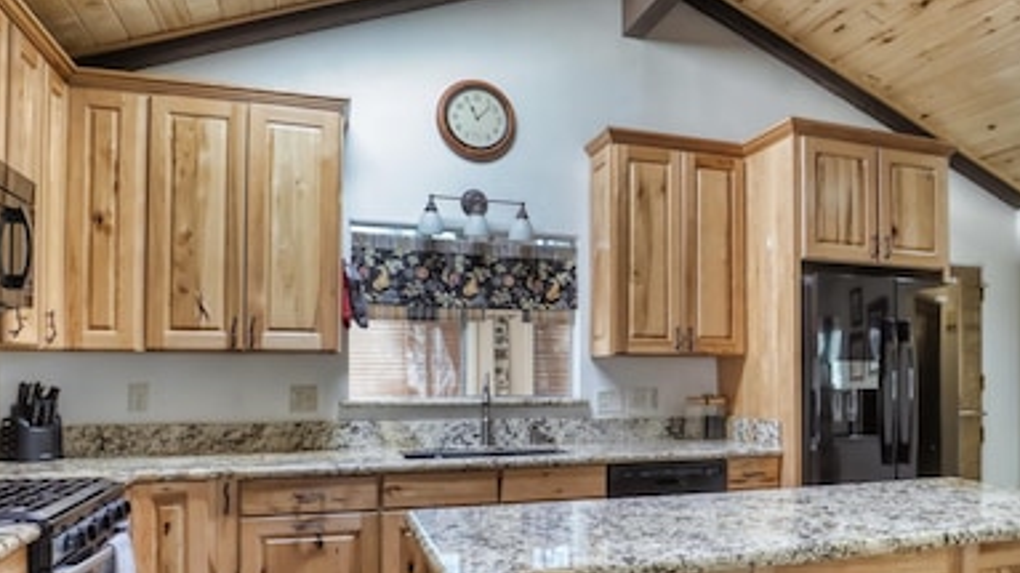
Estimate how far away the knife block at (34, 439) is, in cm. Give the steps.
Opposite edges: (0, 439), (63, 439)
Physical span ≈ 25.3 cm
Span in pixels = 63 − 0 = 63 px
Focal length ≈ 790 px
Distance = focal length × physical span ÷ span in pixels = 790 × 25.3 ÷ 63 = 317.3 cm
